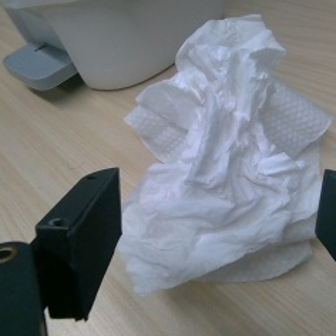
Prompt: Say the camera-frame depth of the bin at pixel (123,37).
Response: 22.5 cm

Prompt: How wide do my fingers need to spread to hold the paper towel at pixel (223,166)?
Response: 10.5 cm

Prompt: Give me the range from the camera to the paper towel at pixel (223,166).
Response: 14.5 cm

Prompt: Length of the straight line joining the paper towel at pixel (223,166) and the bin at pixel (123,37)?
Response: 13.9 cm

